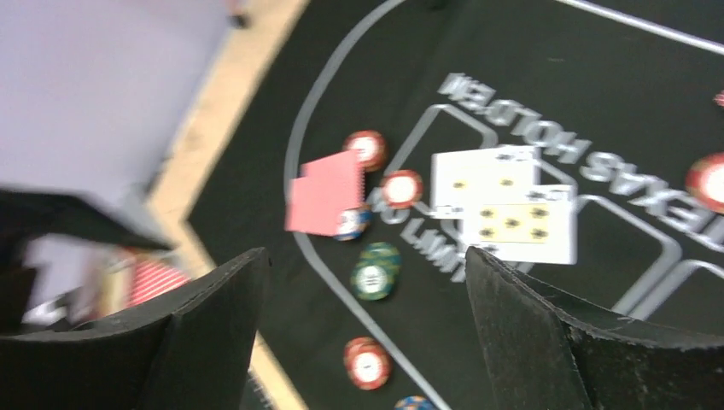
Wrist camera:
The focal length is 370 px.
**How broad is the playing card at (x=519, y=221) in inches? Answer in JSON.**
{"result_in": 2.4}

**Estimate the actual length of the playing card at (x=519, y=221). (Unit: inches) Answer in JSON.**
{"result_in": 3.5}

